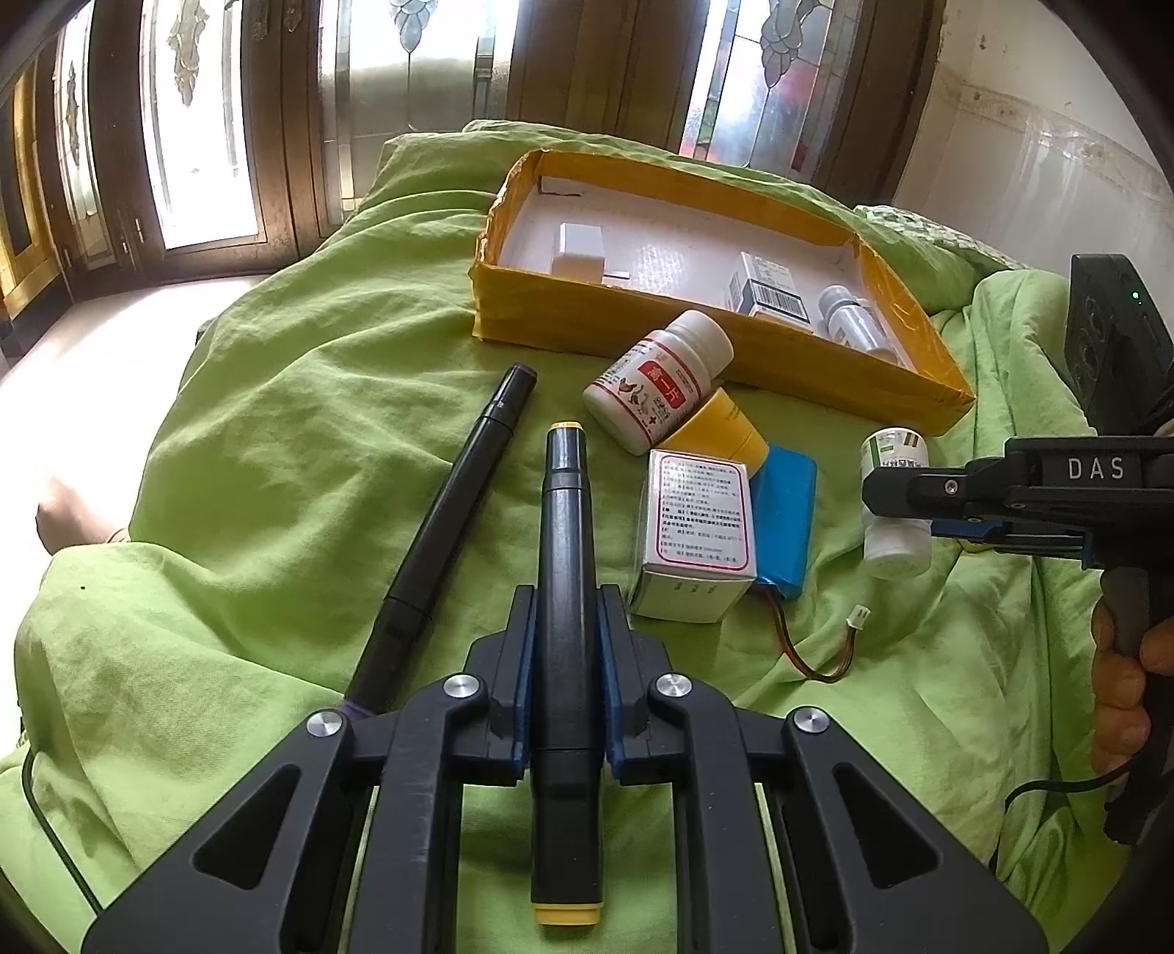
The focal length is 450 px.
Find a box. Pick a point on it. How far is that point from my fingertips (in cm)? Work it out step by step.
Where the fingertips would meet: pixel (565, 600), depth ≈ 13.1 cm
Box: pixel (695, 531), depth ≈ 12.9 cm
Forward = object depth - fingertip depth = 12.9 - 13.1 = -0.2 cm
Right of the fingertips ≈ 3.8 cm
Down from the fingertips ≈ -2.0 cm
Distance = √(forward² + right² + down²) = √((-0.2)² + 3.8² + (-2.0)²) = 4.3 cm
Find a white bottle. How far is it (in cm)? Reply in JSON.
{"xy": [646, 395], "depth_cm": 16.3}
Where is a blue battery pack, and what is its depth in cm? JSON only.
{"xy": [784, 481], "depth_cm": 17.2}
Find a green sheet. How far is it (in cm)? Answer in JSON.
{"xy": [210, 641], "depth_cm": 10.2}
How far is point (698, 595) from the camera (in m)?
0.127
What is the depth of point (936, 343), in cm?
23.5
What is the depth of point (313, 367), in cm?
15.1
